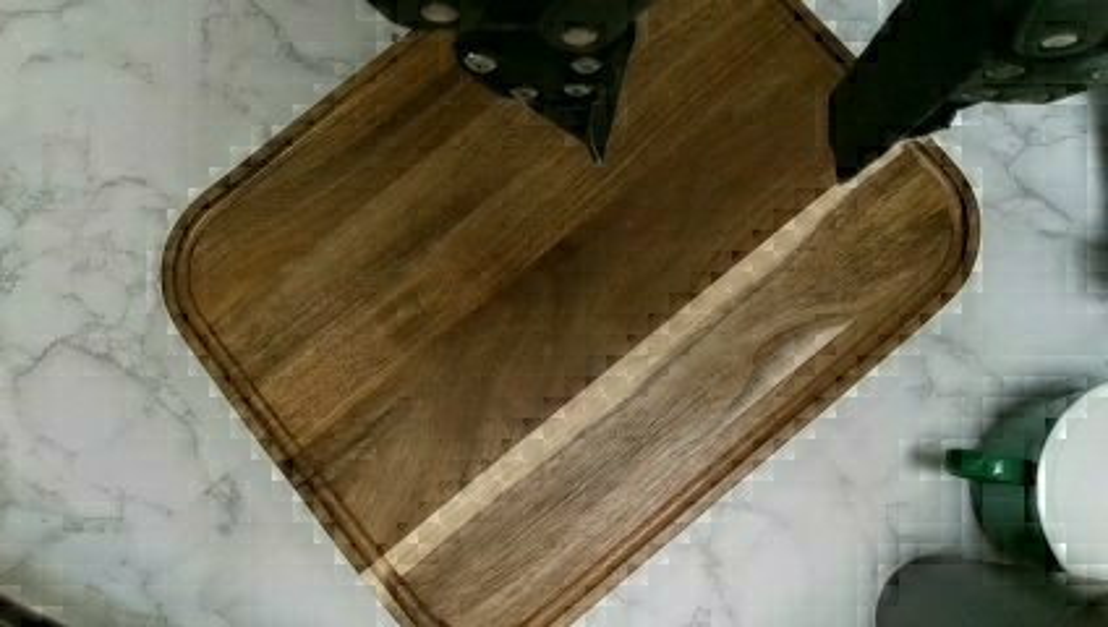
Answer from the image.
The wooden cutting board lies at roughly 17.4 in from the camera.
